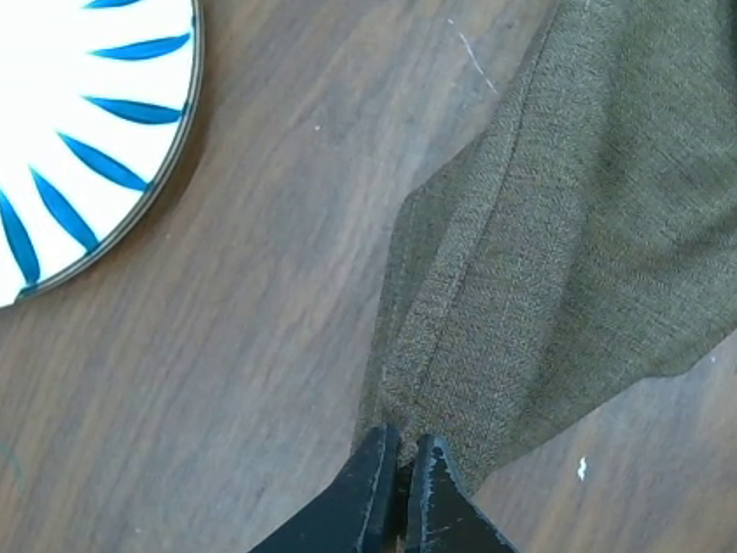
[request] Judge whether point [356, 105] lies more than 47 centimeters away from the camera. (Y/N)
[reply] N
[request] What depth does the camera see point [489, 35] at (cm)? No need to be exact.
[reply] The camera is separated from point [489, 35] by 27 centimeters.
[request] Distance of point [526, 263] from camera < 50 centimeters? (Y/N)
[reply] Y
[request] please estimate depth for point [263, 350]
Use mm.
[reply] The range from the camera to point [263, 350] is 268 millimeters.
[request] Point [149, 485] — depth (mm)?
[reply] From the viewpoint of this photo, point [149, 485] is 268 millimeters away.
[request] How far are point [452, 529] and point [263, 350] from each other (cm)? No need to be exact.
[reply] The actual distance between point [452, 529] and point [263, 350] is close to 19 centimeters.
